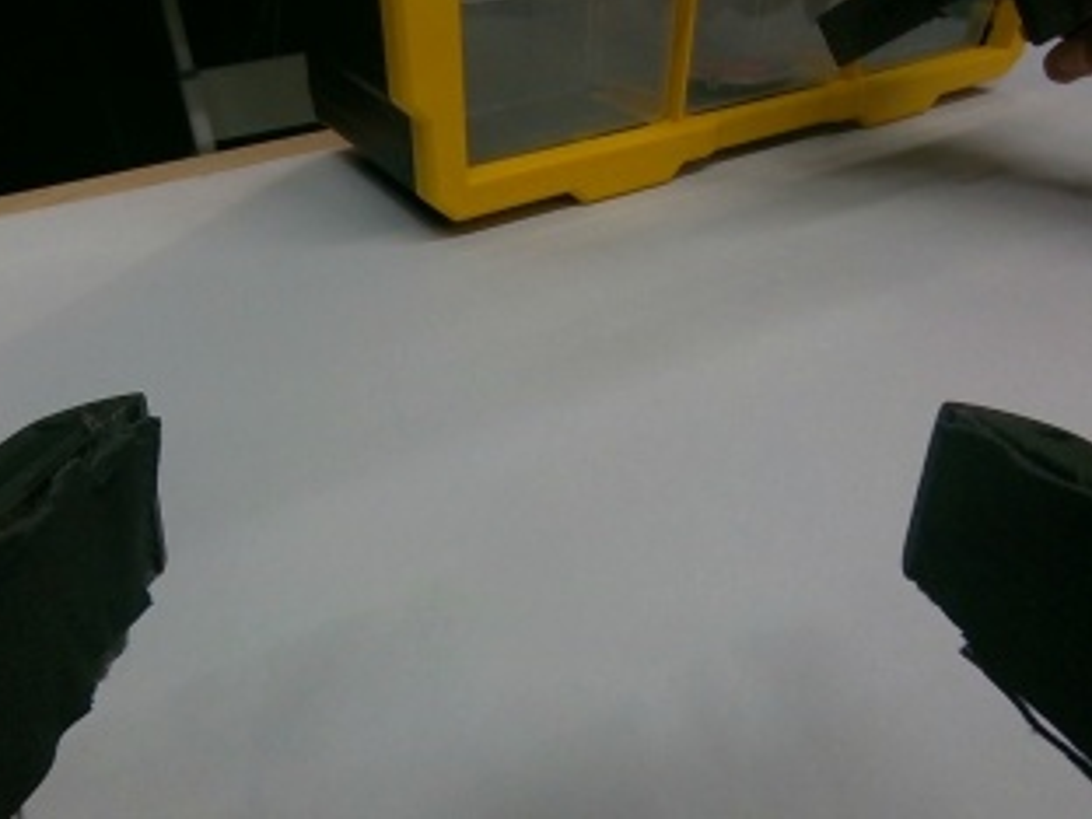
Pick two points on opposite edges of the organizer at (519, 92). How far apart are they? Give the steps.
Real size ≈ 34.6 cm
Opposite edges: (316, 99), (936, 99)
Size in pixels = 936 - 316 = 620 px
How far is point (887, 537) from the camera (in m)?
0.186
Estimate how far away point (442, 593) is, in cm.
17.8
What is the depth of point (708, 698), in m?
0.154
